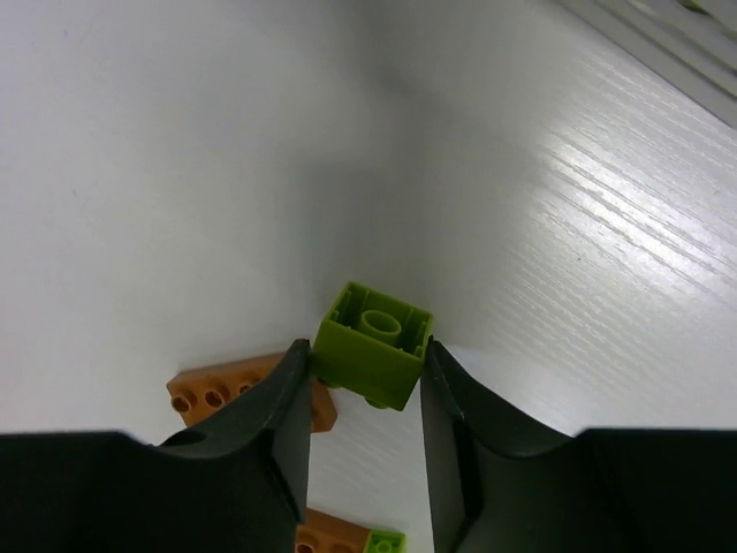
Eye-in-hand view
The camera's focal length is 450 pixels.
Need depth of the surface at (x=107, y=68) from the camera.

The surface at (x=107, y=68) has a depth from the camera of 14.9 centimeters.

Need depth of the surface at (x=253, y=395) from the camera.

The surface at (x=253, y=395) has a depth from the camera of 9.5 centimeters.

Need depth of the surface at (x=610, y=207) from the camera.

The surface at (x=610, y=207) has a depth from the camera of 12.9 centimeters.

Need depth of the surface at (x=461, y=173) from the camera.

The surface at (x=461, y=173) has a depth from the camera of 13.5 centimeters.

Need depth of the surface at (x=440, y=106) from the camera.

The surface at (x=440, y=106) has a depth from the camera of 13.0 centimeters.

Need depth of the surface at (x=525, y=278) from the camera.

The surface at (x=525, y=278) has a depth from the camera of 14.2 centimeters.

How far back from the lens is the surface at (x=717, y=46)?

Along the camera's viewing axis, the surface at (x=717, y=46) is 11.0 centimeters out.

